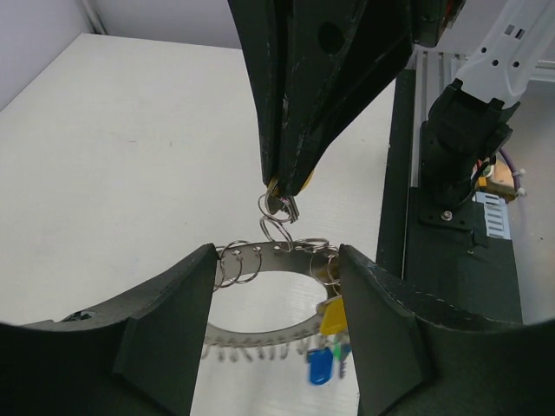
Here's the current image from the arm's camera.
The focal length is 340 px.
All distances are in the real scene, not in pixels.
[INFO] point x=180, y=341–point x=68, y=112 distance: 67.2 cm
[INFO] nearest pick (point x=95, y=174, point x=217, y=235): point x=217, y=235
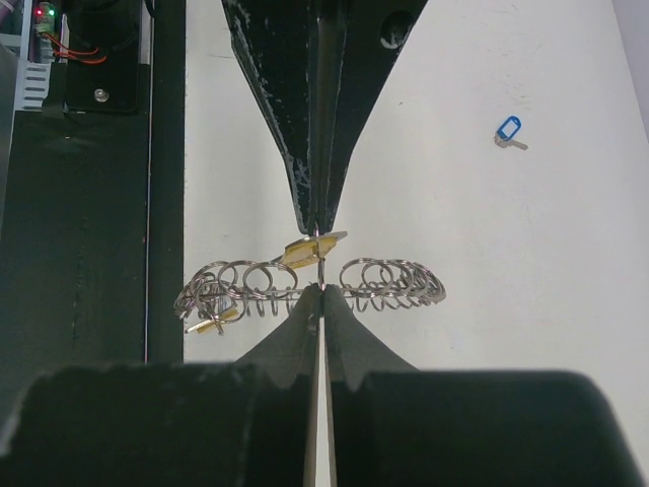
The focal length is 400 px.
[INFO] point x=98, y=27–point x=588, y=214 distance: 65.8 cm
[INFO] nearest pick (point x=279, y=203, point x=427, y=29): point x=279, y=203
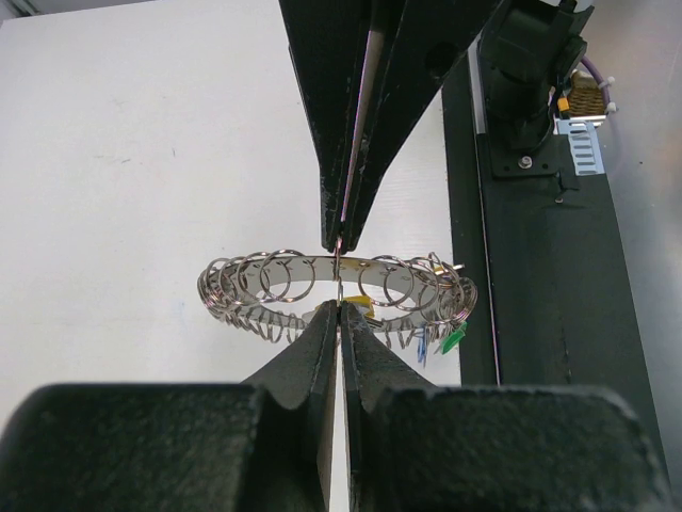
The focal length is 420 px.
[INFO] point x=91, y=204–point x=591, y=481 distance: 62.3 cm
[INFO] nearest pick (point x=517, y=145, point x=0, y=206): point x=517, y=145
